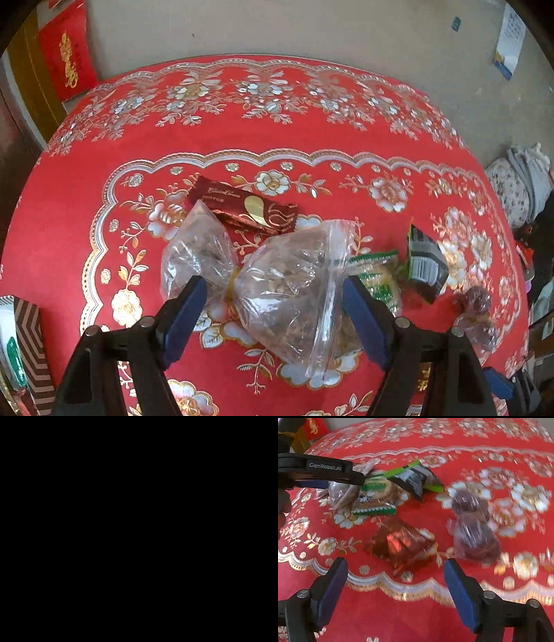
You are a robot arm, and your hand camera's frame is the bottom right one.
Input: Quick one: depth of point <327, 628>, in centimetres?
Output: 13.4 centimetres
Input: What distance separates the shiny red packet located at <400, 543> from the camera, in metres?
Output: 0.148 metres
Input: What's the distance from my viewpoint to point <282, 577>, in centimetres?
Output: 17.7 centimetres
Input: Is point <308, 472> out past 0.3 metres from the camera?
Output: No
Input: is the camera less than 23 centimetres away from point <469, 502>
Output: Yes
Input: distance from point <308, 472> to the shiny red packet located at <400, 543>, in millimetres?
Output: 106 millimetres
